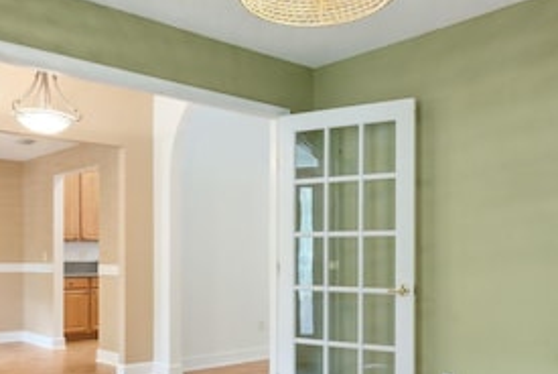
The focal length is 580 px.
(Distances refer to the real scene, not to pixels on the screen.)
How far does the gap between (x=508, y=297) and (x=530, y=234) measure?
36 cm

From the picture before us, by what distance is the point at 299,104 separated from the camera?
4.21 meters

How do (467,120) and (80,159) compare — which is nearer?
(467,120)

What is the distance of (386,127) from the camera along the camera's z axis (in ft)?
12.1

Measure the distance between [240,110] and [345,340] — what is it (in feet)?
5.49

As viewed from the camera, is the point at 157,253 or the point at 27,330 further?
the point at 27,330

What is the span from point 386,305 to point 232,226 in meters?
3.13

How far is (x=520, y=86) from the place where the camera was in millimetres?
3182

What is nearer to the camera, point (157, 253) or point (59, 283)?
point (157, 253)

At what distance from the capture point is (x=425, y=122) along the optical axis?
11.8 feet

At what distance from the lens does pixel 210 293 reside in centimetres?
612

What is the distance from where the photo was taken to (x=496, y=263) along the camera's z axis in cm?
316

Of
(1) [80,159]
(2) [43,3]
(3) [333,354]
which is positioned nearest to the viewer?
(2) [43,3]

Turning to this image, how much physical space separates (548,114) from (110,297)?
4.53 m

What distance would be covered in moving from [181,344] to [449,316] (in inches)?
124

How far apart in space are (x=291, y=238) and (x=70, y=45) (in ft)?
5.83

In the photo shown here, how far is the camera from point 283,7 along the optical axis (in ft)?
6.68

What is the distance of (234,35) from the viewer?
12.0ft

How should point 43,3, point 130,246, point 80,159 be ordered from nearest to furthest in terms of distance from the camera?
point 43,3 < point 130,246 < point 80,159

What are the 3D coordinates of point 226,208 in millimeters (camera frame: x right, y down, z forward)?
(-581, 262, 6392)

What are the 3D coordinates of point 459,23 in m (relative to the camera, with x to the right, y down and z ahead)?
(1.05, -0.92, 3.48)

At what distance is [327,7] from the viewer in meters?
2.07

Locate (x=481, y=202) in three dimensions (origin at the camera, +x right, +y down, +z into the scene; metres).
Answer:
(1.15, 0.10, 3.27)
